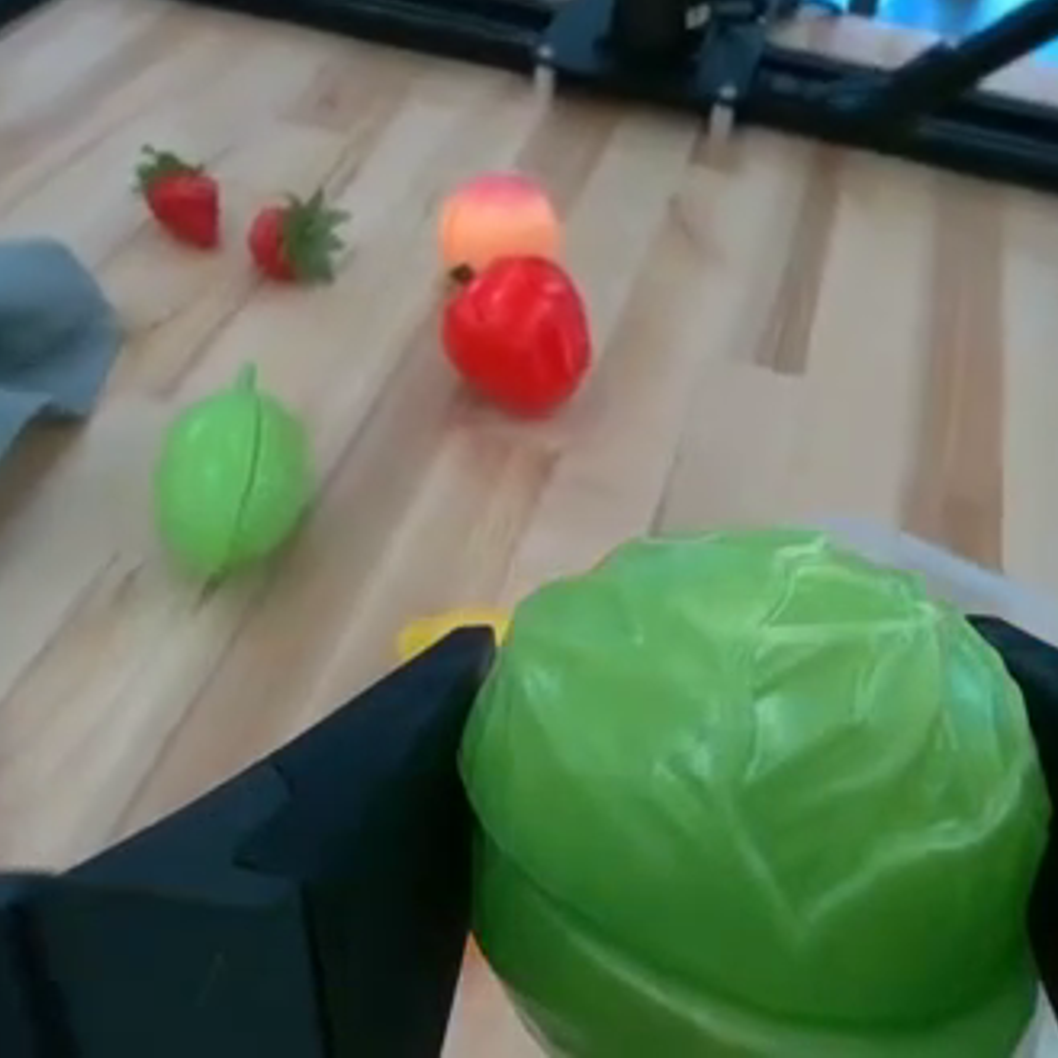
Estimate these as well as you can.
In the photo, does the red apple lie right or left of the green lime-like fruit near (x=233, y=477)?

right

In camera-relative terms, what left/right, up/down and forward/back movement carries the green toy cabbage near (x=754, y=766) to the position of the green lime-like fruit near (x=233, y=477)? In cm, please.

left by 13.5 cm, up by 2.3 cm, forward by 26.4 cm

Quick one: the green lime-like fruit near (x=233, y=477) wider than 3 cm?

yes

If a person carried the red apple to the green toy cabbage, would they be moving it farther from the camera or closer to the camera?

closer

